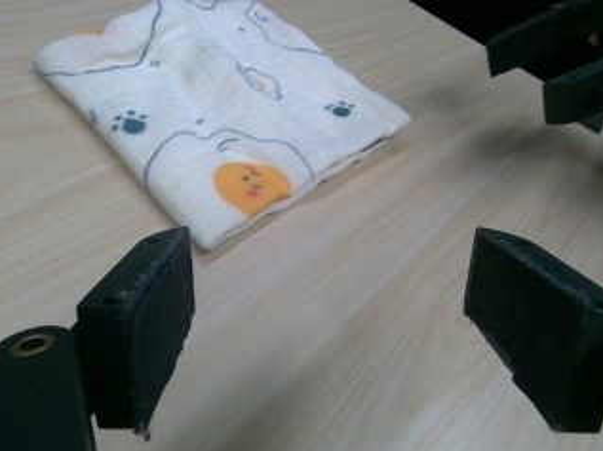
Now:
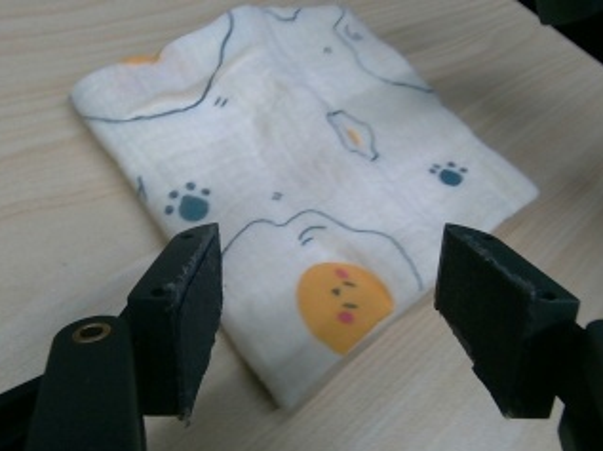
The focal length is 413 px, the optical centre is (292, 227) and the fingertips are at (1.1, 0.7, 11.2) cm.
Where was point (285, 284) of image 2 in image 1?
[205, 171]
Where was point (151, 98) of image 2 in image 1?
[98, 57]
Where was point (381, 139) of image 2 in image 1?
[284, 87]
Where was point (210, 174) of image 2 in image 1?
[146, 105]
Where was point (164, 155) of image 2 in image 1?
[110, 94]
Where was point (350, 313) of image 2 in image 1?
[256, 190]
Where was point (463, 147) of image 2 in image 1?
[351, 91]
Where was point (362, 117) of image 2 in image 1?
[268, 72]
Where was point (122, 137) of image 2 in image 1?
[77, 84]
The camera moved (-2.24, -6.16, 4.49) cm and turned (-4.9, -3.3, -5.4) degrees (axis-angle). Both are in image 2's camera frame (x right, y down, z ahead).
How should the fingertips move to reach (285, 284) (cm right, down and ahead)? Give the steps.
In image 1: (205, 171)
Lens distortion: small
Without the rotation = (205, 171) rotated by (4.9, 3.3, 5.4) degrees = (236, 128)
Shift in y = 128 − 284 = -156 px
Pixels from centre = 128 − 227 = -99 px
Depth = (focal length × move down − pixels from centre × move ahead) ÷ shift = (413 × (-6.16) − (-99) × 4.49) ÷ (-156) = (-2544.08 − (-444.51)) ÷ (-156) = -2099.57 ÷ (-156) = 13.5 cm
Right of the camera = (x − centre x) × depth ÷ focal length = (285 − 292) × 13.5 ÷ 413 = -0.2 cm
Down from the camera = (y − centre y) × depth ÷ focal length = (284 − 227) × 13.5 ÷ 413 = 1.9 cm
From the fingertips = (right, down, depth) − fingertips = (-0.2, 1.9, 13.5) − (1.1, 0.7, 11.2) = (-1.3, 1.2, 2.3) cm
Between the fingers? no
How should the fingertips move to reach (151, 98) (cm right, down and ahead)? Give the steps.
In image 1: (98, 57)
Lens distortion: small
Without the rotation = (98, 57) rotated by (4.9, 3.3, 5.4) degrees = (138, 2)
Shift in y = 2 − 98 = -96 px
Pixels from centre = 2 − 227 = -225 px
Depth = (focal length × move down − pixels from centre × move ahead) ÷ shift = (413 × (-6.16) − (-225) × 4.49) ÷ (-96) = (-2544.08 − (-1010.25)) ÷ (-96) = -1533.83 ÷ (-96) = 16.0 cm
Right of the camera = (x − centre x) × depth ÷ focal length = (151 − 292) × 16.0 ÷ 413 = -5.5 cm
Down from the camera = (y − centre y) × depth ÷ focal length = (98 − 227) × 16.0 ÷ 413 = -5.0 cm
From the fingertips = (right, down, depth) − fingertips = (-5.5, -5.0, 16.0) − (1.1, 0.7, 11.2) = (-6.6, -5.7, 4.8) cm
Between the fingers? no
